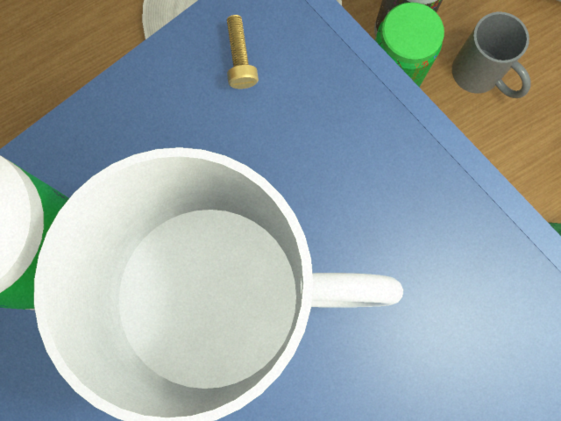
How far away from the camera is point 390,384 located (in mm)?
271

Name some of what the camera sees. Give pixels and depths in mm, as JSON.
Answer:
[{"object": "bolt", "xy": [239, 56], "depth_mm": 292}]

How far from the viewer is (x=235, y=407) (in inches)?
7.09

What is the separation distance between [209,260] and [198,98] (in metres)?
0.08

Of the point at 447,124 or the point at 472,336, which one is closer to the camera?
the point at 472,336

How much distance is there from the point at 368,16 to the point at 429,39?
184 millimetres

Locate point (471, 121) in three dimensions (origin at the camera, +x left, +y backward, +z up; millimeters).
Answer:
(-252, -775, 118)

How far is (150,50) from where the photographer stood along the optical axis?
11.99 inches

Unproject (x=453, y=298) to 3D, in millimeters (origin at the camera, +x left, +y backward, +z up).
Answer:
(-83, -279, -42)

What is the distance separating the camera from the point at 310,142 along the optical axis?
295 millimetres

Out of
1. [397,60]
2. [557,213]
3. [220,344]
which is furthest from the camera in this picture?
[557,213]

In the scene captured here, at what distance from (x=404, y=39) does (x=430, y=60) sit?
0.04 m

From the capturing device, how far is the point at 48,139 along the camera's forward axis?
0.29m

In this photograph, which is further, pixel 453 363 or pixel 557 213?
pixel 557 213

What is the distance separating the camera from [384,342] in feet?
0.90

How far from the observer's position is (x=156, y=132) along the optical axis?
0.970 feet

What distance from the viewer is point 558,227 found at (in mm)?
722

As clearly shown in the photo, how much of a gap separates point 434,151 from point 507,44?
1.745 feet
